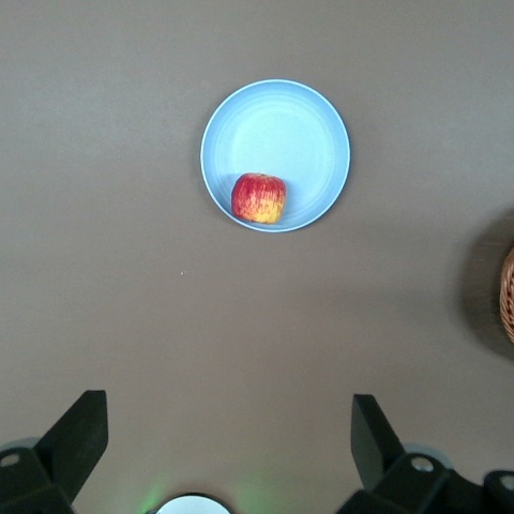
Could the robot's hand more easily wrap fully around the plate at pixel (275, 127) than around the apple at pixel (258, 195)? Answer in JSON. Answer: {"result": "no"}
If a gripper carried one of them right in front of its camera, which would leave more of the scene visible, the apple or the plate at pixel (275, 127)? Answer in JSON. Answer: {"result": "the apple"}
